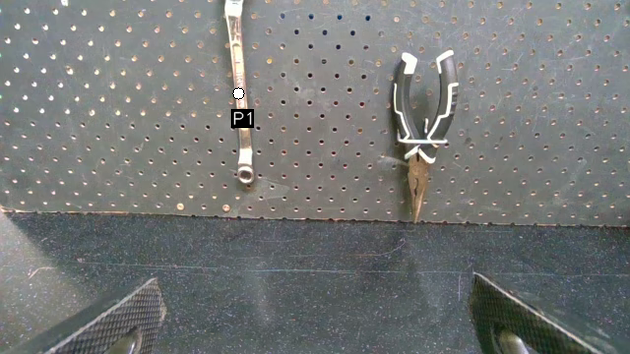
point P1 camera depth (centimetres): 31.0
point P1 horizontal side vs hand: left
